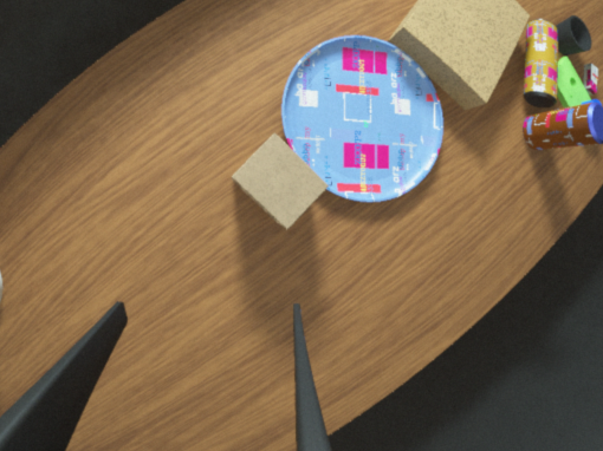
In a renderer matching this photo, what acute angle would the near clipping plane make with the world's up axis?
79 degrees.

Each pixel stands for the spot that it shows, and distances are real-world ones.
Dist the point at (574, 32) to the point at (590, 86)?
4 in.

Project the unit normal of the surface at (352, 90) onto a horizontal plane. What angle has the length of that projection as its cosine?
90 degrees.

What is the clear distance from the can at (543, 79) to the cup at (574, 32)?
1 in.

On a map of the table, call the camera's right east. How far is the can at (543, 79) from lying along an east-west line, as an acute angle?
76 degrees.

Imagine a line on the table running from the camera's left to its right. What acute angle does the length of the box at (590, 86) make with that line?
71 degrees.

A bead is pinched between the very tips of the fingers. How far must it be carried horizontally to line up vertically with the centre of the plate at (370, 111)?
8 in.

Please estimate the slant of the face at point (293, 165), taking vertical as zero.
90 degrees.

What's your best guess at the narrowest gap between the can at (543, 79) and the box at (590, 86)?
4 in.

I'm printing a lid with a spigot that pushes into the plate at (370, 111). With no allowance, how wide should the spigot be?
8 in.

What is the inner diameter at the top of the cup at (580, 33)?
2 in.

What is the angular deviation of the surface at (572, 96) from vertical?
89 degrees.

